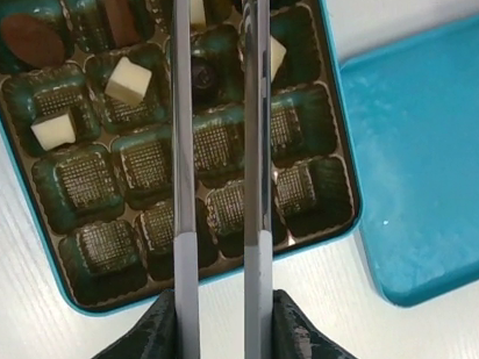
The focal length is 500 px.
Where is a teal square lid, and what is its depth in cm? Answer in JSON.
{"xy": [458, 101], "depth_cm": 35.9}
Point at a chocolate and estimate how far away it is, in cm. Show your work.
Location: (34, 43)
Endpoints: (22, 61), (42, 21)
Apparent size = sqrt((42 - 22)**2 + (61 - 21)**2) = 45 px
True size ~ 2.5 cm
Depth = focal length * true size / apparent size = 500 * 2.5 / 45 = 27.8 cm
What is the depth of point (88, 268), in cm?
31.9
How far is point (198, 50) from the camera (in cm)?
29.0
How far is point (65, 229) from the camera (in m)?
0.281
